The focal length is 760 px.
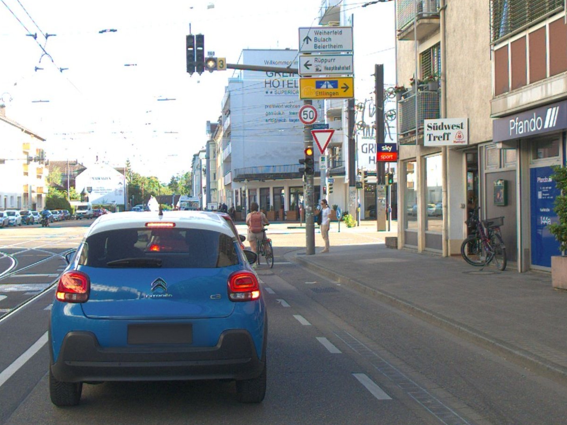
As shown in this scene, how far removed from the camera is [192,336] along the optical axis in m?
5.47

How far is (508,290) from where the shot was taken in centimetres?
1207

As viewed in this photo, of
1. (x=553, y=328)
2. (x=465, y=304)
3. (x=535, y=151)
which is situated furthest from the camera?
(x=535, y=151)

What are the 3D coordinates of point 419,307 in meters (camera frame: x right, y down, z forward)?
(1.92, 1.28, 10.83)

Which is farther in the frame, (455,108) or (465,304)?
(455,108)

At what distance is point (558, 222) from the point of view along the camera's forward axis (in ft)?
39.1

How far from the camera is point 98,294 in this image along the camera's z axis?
5.52m

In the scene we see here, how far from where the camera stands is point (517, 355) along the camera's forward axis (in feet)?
25.5

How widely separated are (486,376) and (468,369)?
356 mm

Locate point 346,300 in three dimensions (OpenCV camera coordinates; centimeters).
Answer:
(104, 139, 1262)

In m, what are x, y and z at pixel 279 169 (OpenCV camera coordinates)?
(-0.44, -3.98, 74.33)

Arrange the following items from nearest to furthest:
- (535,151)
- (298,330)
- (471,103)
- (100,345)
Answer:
(100,345)
(298,330)
(535,151)
(471,103)

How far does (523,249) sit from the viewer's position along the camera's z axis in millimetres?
15105

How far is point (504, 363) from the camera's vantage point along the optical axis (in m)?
7.53

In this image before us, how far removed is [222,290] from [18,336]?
4430mm

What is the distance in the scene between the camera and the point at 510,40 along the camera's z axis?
47.0 feet

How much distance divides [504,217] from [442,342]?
7699 millimetres

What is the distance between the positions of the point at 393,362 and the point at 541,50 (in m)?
7.55

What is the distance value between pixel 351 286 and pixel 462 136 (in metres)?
5.08

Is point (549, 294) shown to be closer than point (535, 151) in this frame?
Yes

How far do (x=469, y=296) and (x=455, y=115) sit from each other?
790 cm

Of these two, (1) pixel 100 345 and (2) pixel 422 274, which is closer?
(1) pixel 100 345

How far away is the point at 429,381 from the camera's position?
699 cm
